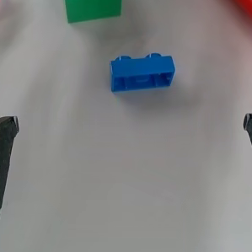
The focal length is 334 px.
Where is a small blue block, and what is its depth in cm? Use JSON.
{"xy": [143, 71], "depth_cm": 16.7}
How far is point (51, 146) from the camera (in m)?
0.164
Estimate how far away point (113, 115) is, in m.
0.173
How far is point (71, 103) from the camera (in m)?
0.176
